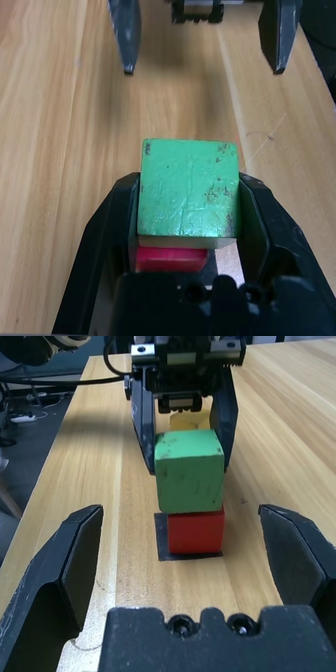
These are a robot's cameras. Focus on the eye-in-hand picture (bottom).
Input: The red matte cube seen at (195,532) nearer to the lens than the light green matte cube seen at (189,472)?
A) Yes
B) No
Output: B
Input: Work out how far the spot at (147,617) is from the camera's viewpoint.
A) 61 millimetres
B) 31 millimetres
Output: A
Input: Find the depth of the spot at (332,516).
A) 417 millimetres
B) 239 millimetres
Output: B
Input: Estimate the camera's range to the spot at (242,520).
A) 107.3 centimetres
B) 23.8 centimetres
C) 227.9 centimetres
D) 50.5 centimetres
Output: B
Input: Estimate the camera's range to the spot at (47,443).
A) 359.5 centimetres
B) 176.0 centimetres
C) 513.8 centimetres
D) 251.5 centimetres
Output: B
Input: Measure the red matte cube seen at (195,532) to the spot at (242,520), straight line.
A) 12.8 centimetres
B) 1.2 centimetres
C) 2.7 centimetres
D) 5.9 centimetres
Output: D
